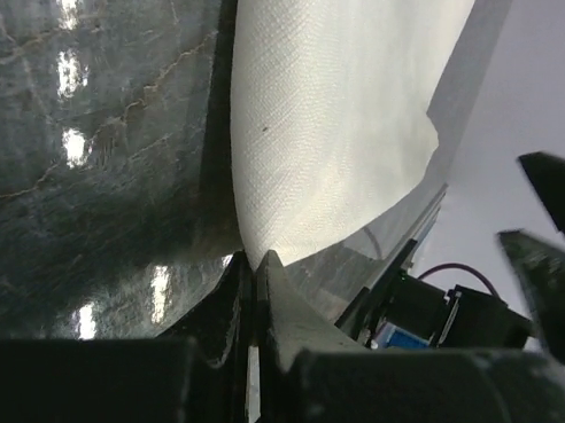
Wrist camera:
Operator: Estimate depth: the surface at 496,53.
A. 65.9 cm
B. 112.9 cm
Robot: A
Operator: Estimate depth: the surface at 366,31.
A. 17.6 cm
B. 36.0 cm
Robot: A
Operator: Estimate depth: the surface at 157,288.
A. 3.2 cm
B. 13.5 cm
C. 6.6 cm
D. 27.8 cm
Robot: B
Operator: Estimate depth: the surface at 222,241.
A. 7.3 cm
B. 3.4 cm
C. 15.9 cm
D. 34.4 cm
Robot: C
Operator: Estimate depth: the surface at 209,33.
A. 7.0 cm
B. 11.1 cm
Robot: B
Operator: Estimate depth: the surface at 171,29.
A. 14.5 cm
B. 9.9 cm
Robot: B
